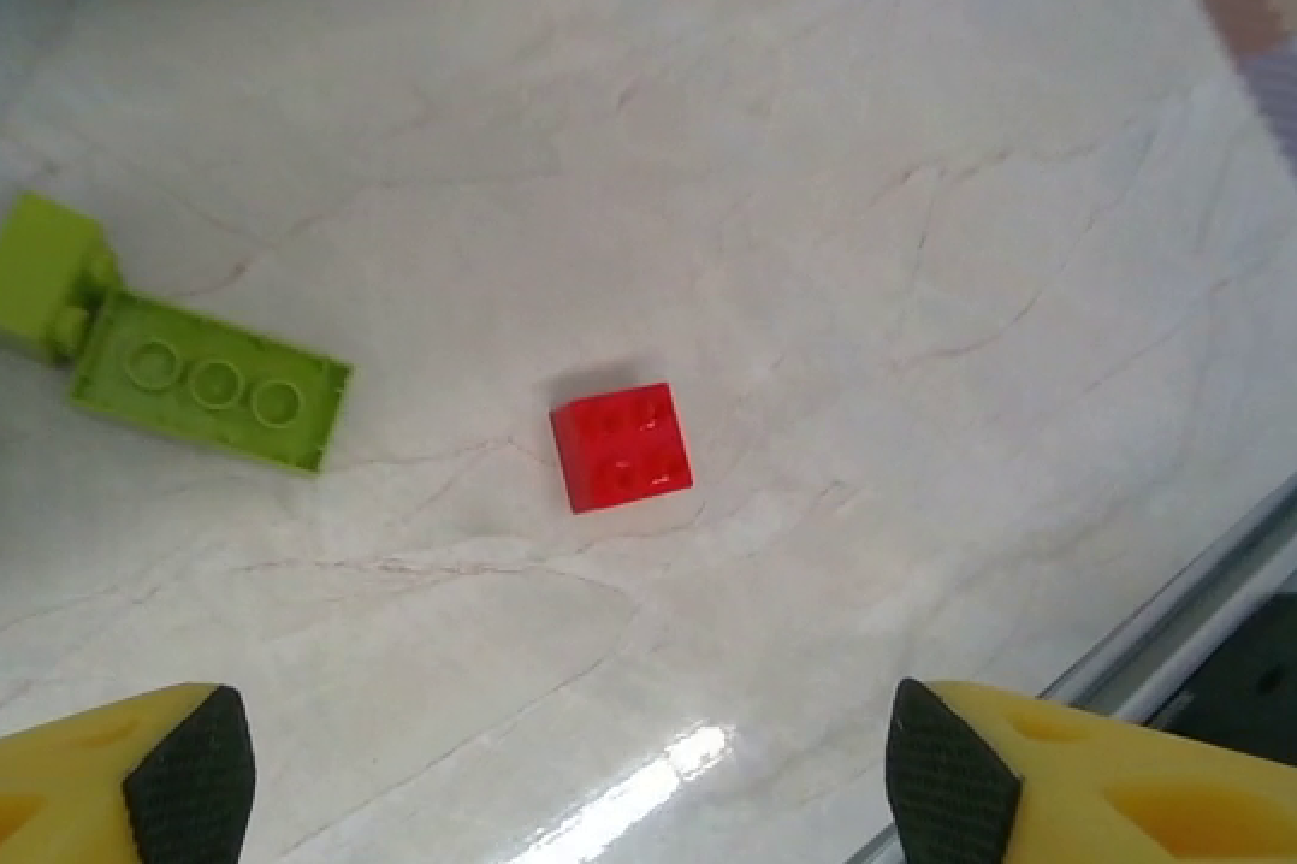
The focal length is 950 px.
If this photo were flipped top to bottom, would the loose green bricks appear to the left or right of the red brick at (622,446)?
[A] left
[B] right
A
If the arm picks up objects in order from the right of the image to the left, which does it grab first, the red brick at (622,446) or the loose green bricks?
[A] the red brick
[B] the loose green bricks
A
